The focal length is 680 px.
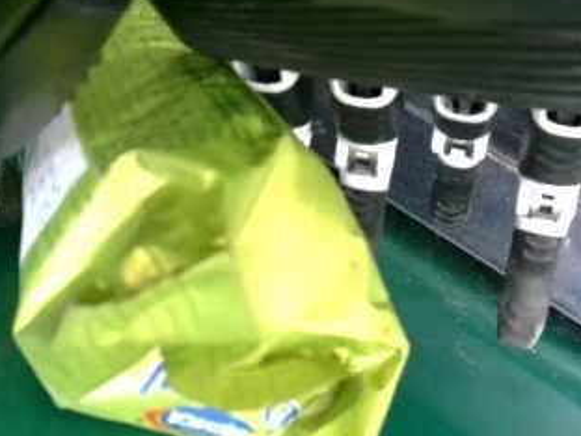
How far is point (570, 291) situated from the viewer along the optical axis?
22.8 cm

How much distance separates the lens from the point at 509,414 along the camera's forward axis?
159 millimetres

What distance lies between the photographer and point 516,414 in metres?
0.16

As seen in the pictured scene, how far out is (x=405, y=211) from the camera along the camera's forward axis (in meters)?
0.26

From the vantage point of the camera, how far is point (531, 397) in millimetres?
174

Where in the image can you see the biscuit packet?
[213,291]

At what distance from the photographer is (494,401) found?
0.16 metres
